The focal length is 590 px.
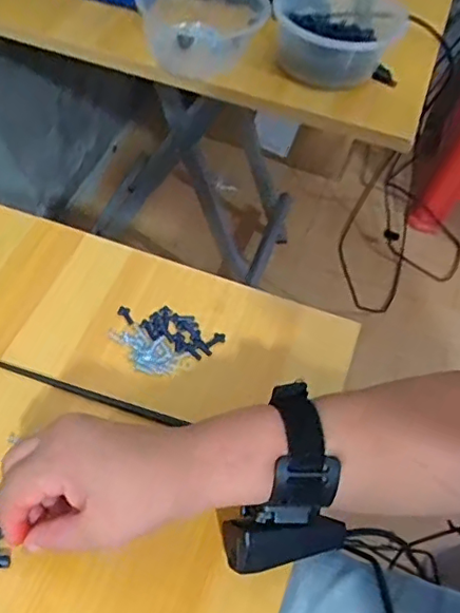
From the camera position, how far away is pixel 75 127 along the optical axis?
3.758 feet

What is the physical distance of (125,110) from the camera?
44.60 inches

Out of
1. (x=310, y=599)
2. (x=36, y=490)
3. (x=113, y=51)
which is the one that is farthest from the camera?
(x=113, y=51)

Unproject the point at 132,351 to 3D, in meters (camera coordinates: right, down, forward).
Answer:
(-0.074, 0.035, 0.448)

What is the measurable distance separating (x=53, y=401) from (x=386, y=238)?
3.049ft

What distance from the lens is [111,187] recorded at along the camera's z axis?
3.902 feet

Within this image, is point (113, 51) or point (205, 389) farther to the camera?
point (113, 51)

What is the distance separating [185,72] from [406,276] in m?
0.657

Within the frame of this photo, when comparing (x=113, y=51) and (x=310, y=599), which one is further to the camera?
(x=113, y=51)

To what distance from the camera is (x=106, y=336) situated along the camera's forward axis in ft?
1.498

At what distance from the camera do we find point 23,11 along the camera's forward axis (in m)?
0.697

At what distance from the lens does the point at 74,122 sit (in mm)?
1141

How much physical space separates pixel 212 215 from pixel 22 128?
1.023 feet

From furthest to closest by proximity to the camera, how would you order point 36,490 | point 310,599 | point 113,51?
point 113,51 > point 310,599 > point 36,490

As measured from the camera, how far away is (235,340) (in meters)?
0.473

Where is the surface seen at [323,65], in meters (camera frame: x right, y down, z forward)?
(0.085, -0.223, 0.679)

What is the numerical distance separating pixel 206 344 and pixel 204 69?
1.100ft

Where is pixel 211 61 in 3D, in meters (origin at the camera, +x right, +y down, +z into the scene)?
(-0.025, -0.233, 0.677)

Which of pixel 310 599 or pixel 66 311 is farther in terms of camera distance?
pixel 66 311

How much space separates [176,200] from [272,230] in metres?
0.187

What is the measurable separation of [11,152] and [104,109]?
24.5 centimetres

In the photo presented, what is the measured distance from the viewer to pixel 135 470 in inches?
11.49

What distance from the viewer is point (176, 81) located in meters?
0.689
